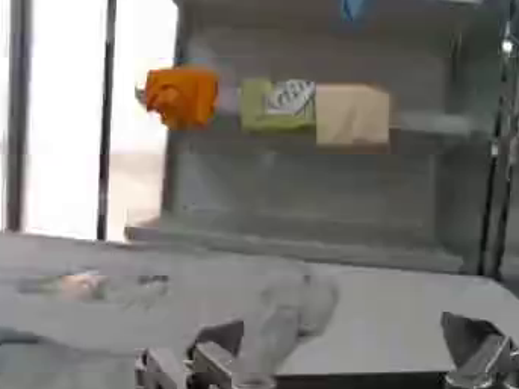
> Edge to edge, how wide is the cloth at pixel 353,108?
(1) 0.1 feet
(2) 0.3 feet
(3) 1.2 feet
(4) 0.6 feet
(4)
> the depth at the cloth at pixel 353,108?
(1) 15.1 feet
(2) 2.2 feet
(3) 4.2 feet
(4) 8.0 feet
(3)
